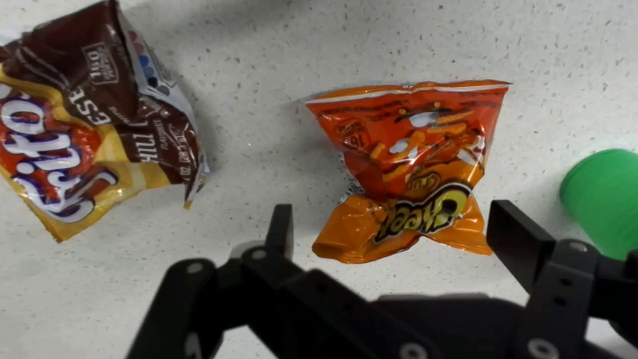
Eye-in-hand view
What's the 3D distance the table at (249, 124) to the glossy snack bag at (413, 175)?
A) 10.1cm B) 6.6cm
A)

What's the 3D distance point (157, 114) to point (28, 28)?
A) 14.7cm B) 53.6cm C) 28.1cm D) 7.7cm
D)

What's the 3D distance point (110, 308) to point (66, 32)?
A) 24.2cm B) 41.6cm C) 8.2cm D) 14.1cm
A)

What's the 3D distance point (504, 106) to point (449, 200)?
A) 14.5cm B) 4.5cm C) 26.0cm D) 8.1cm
D)

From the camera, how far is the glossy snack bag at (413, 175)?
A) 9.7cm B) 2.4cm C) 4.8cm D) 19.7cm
D)

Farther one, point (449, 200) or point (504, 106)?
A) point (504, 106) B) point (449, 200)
A)

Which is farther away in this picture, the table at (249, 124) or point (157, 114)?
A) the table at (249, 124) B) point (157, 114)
A)

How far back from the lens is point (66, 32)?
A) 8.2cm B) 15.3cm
B)

